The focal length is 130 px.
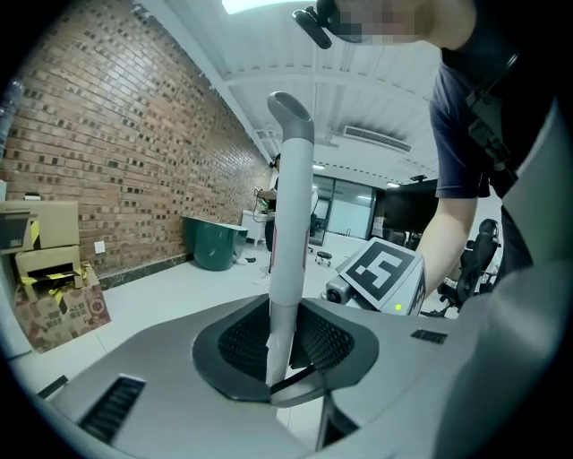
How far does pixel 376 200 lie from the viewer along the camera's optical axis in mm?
4809

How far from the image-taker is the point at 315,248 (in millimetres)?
4295

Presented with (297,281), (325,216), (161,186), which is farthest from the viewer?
(325,216)

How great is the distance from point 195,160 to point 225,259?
4.275ft

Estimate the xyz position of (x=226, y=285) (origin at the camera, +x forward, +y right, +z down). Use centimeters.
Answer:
(132.8, -59.4, 65.7)

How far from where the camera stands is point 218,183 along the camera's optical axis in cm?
202.0

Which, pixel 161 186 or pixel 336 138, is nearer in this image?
pixel 161 186

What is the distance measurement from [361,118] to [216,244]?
10.107 feet

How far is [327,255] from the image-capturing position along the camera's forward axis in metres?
2.70

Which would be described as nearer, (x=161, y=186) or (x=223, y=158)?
(x=161, y=186)

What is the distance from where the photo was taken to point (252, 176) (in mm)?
3163

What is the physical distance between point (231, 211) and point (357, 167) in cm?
407.7

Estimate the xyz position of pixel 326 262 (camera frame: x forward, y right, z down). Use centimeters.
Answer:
(294.4, 103.0, 85.8)

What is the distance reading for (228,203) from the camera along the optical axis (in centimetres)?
243.0

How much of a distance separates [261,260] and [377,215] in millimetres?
5106

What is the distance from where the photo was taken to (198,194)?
163.5cm

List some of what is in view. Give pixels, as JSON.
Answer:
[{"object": "upright white handle", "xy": [288, 234]}]

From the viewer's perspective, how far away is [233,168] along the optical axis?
2.32 m
